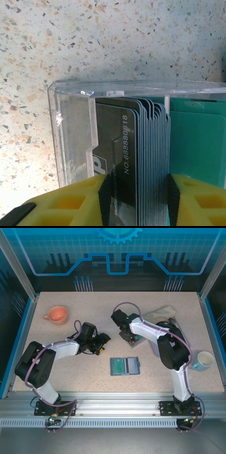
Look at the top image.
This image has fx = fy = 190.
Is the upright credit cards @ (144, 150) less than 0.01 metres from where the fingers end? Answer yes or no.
No.

